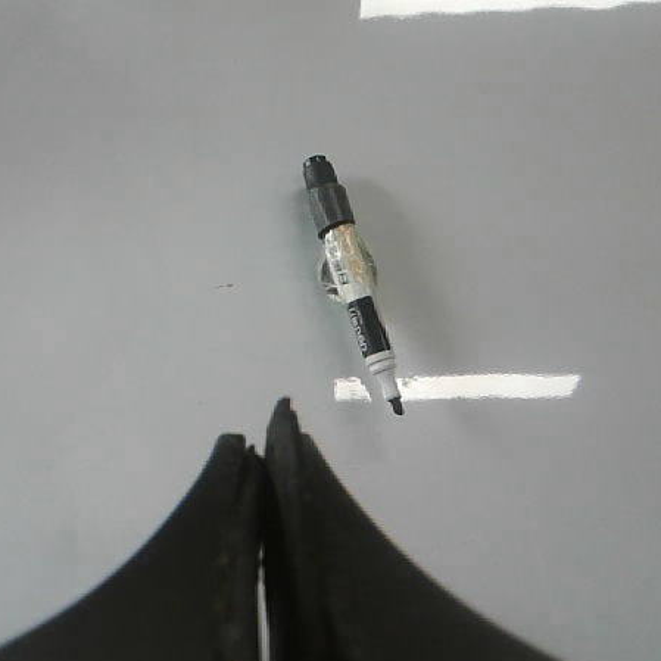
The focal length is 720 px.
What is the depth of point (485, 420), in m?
0.36
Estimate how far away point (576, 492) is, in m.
0.35
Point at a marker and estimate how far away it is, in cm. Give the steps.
Location: (355, 287)
Opposite edges: (326, 291), (377, 280)
Size in pixels = √((377 - 326)² + (291 - 280)²) = 52 px
True size ≈ 2.6 cm
Depth = focal length · true size / size in pixels = 720 · 2.6 / 52 = 36.0 cm
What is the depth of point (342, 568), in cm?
7.8
